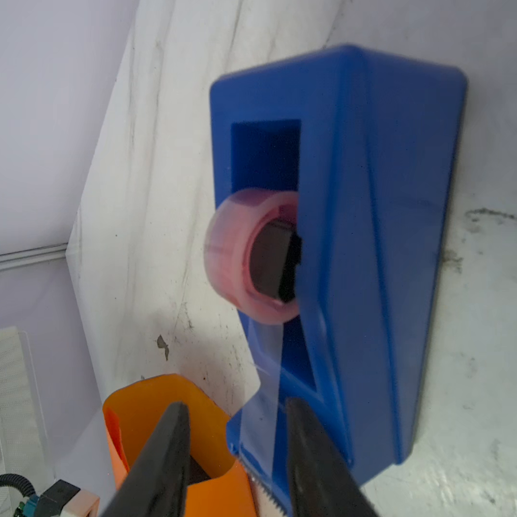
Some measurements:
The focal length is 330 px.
If the gripper were to line up with the blue tape dispenser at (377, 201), would it shift left or right?
[A] left
[B] right
Answer: [B]
Is the pink-cored tape roll on the gripper's line, within 2 cm?
[A] Yes
[B] No
Answer: [B]
If the hand keeps moving straight where it points, how far until the fingertips are level with the pink-cored tape roll?
[A] 5.1 cm
[B] 2.5 cm
Answer: [B]
How far does the hand have to reach forward to get level with the blue tape dispenser in cm?
Answer: 2.0 cm
Which one, up or down in the camera frame, makes the tool point straight at the blue tape dispenser?
[A] down
[B] up
Answer: [B]
